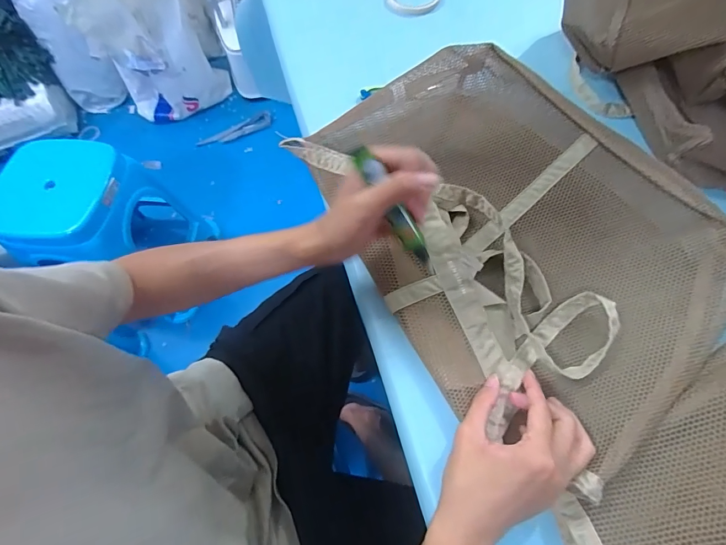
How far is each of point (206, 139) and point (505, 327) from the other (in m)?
1.50

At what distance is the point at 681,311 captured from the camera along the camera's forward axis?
14.57 inches

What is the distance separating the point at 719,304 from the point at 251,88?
155.8 centimetres

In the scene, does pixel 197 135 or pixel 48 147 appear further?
pixel 197 135

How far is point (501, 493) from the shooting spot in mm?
294

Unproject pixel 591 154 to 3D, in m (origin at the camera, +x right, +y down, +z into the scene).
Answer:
(0.258, -0.133, 0.428)

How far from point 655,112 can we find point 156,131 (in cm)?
173.2

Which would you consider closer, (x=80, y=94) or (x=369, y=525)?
(x=369, y=525)

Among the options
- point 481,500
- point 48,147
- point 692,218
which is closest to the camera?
point 481,500

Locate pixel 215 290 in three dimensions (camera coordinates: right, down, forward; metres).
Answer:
(-0.156, 0.019, 0.400)

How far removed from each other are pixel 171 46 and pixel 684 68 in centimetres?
166.8

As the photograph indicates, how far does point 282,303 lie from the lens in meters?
0.61

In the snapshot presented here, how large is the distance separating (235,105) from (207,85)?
5.43 inches

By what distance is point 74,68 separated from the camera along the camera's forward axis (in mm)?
1510

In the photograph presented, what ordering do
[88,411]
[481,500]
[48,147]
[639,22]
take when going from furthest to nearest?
[48,147] → [639,22] → [88,411] → [481,500]

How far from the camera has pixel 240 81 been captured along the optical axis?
1496 millimetres

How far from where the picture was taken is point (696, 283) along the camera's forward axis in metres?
0.37

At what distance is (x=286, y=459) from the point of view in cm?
62.3

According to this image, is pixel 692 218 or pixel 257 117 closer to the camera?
pixel 692 218

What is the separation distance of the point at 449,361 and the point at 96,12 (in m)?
1.63

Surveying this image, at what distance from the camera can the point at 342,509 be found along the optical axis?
1.934ft

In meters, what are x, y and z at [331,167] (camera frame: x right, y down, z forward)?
(-0.038, -0.126, 0.455)

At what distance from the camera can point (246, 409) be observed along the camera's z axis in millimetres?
531
